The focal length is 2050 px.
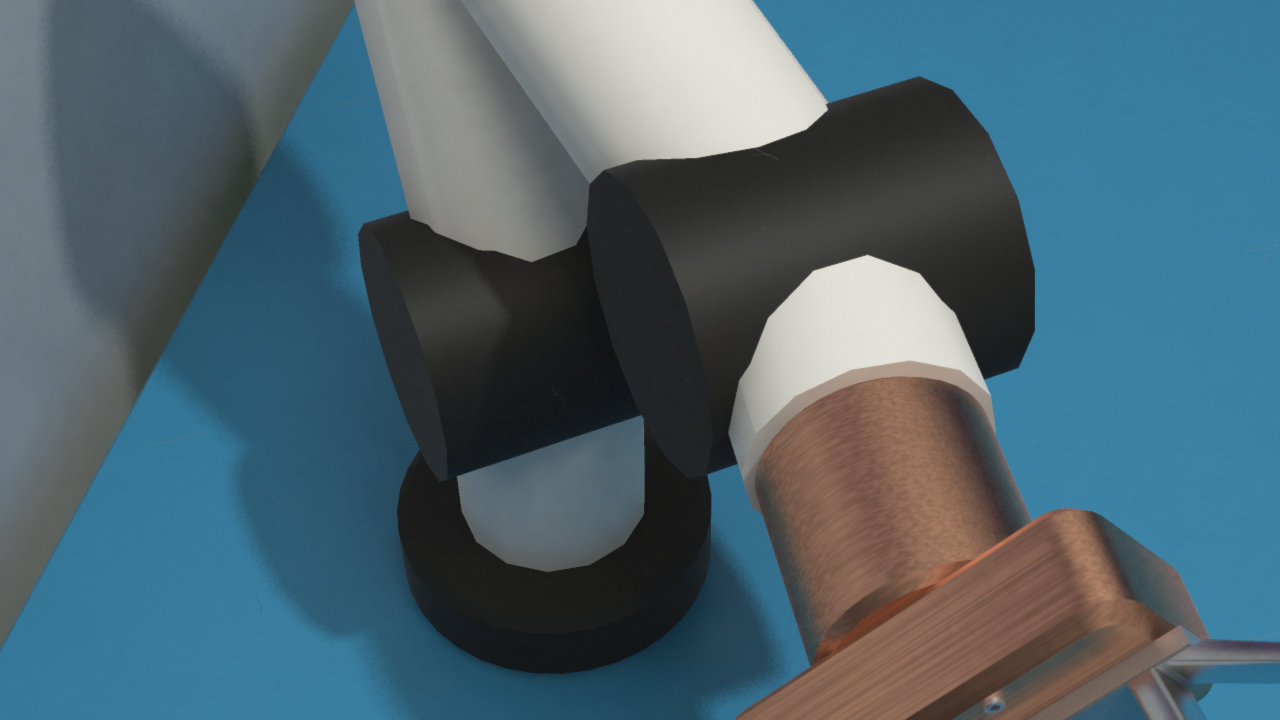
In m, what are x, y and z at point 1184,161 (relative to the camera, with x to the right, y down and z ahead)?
(0.259, -0.095, 0.974)

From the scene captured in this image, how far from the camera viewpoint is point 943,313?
1.852 feet

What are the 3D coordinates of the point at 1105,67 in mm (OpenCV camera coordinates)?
(232, -146, 1021)

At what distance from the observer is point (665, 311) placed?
57.2 centimetres

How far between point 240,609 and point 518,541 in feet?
0.41

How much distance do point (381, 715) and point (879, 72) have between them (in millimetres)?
431

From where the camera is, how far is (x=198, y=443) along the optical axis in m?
0.87

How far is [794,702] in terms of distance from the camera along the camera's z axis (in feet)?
1.65

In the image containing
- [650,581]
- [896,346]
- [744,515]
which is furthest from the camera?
[744,515]

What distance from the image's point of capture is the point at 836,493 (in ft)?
1.70

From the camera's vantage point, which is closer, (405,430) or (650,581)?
(650,581)

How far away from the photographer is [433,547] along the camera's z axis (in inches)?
30.89

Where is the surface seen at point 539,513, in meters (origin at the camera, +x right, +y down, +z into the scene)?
(-0.037, 0.056, 0.750)

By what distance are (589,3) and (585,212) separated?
0.11 meters

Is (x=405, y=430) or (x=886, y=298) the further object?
(x=405, y=430)

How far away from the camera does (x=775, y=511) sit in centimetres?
53.8

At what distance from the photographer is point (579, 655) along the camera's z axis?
0.77 meters

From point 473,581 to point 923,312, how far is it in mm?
276

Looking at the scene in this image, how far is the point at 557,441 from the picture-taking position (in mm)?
707

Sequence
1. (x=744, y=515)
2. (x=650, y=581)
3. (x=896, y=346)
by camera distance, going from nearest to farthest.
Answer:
(x=896, y=346), (x=650, y=581), (x=744, y=515)

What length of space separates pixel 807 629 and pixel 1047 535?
72 mm

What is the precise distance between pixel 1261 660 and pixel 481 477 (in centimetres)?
35.8

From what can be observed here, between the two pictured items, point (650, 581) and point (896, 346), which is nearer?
point (896, 346)
